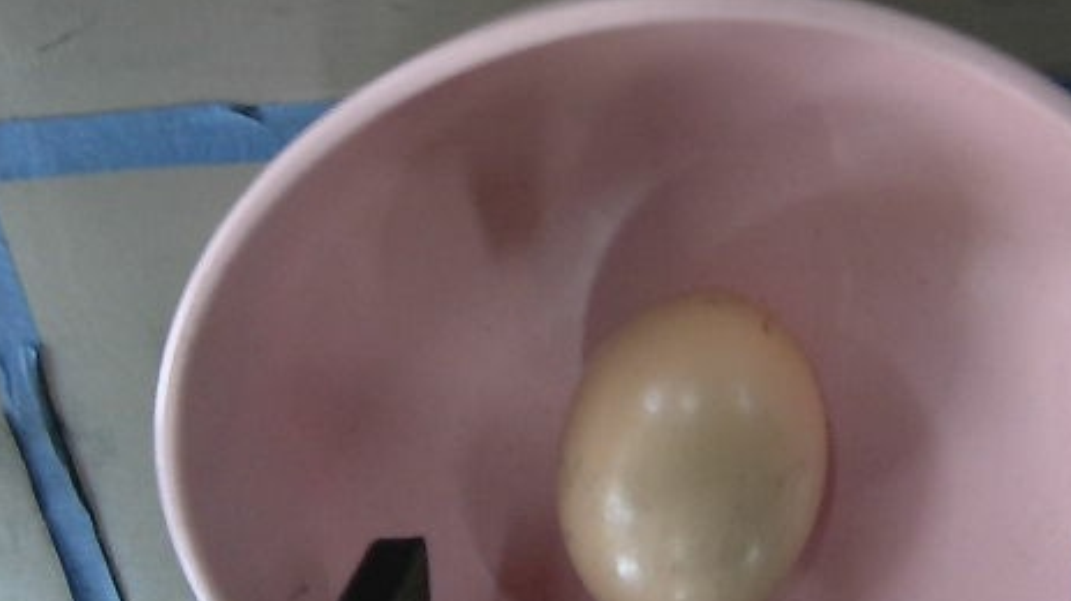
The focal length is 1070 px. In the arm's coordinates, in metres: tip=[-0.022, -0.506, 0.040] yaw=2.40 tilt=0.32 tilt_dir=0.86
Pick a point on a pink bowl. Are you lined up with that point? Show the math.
Pink bowl: at (958, 264)
Spot straight below the gripper: (744, 543)
Offset right in the image ≈ 0.036 m
Offset up in the image ≈ 0.035 m
Image right, in the arm's axes = (cos(yaw), sin(yaw)) = (cos(2.40), sin(2.40)) = (-0.737, 0.675)
Image up, in the arm's axes = (-sin(yaw), cos(yaw)) = (-0.675, -0.737)
Move = offset right × image right + offset up × image up = 0.036 × (-0.737, 0.675) + 0.035 × (-0.675, -0.737) = (-0.050, -0.001) m
Target = tip + move = (-0.022, -0.506) + (-0.050, -0.001) = (-0.072, -0.507) m
Distance to move = √((-0.050)² + (-0.001)²) = 0.050 m
Lined up (within 0.02 m)? 0.050 ≥ 0.02, so no
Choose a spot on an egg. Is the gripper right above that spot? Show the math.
Egg: at (690, 463)
Spot straight below the gripper: (744, 543)
Offset right in the image ≈ -0.008 m
Offset up in the image ≈ 0.013 m
Image right, in the arm's axes = (cos(yaw), sin(yaw)) = (cos(2.40), sin(2.40)) = (-0.737, 0.675)
Image up, in the arm's axes = (-sin(yaw), cos(yaw)) = (-0.675, -0.737)
Move = offset right × image right + offset up × image up = -0.008 × (-0.737, 0.675) + 0.013 × (-0.675, -0.737) = (-0.003, -0.015) m
Target = tip + move = (-0.022, -0.506) + (-0.003, -0.015) = (-0.025, -0.521) m
Distance to move = √((-0.003)² + (-0.015)²) = 0.015 m
Lined up (within 0.02 m)? 0.015 < 0.02, so yes
